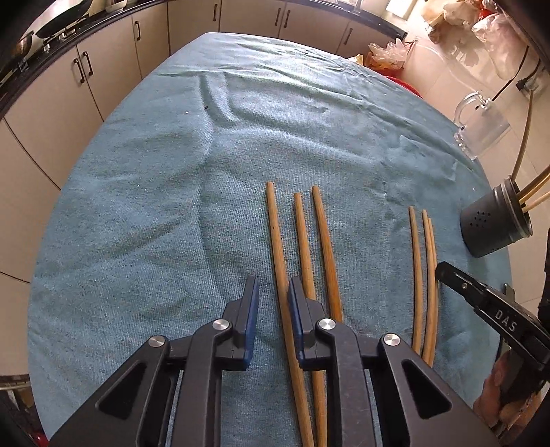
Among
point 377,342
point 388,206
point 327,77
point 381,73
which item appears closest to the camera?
point 377,342

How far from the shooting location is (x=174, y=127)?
0.536 ft

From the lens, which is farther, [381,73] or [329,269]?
[381,73]

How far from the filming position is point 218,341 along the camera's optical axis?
0.230 ft

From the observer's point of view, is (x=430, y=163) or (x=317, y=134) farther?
(x=430, y=163)

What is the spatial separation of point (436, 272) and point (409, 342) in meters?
0.07

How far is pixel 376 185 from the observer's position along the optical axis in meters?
0.18

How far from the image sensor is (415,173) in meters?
0.21

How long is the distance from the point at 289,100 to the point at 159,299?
0.23 m

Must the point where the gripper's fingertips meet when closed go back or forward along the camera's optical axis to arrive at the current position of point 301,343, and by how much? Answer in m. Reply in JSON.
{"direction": "back", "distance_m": 0.059}

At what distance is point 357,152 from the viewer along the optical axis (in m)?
0.20

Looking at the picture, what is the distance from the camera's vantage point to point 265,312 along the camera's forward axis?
12.3 cm

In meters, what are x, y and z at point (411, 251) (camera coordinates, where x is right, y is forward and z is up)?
(0.128, 0.164, -0.021)

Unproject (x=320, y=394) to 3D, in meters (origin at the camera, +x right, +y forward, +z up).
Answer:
(0.031, 0.104, -0.108)

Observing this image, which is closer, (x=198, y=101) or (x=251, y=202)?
(x=251, y=202)

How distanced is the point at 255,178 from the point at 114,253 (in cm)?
11.9

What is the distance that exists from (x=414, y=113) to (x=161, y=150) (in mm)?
411

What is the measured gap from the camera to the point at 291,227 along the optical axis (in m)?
0.15

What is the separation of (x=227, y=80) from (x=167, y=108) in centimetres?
8.4

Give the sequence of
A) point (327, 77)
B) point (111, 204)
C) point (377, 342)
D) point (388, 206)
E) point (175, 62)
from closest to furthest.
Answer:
point (377, 342)
point (111, 204)
point (388, 206)
point (175, 62)
point (327, 77)

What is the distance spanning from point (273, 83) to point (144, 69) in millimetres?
1205

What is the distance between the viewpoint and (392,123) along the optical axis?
9.47 inches

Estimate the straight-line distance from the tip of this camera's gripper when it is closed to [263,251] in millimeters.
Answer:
23

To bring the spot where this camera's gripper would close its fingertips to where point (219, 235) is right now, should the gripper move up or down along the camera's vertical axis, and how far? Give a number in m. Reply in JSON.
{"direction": "up", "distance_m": 0.031}

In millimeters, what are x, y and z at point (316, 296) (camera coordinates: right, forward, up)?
(29, 133, -45)

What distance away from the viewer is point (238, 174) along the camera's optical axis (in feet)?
0.51

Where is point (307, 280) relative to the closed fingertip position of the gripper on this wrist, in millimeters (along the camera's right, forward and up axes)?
(23, 3, 1)
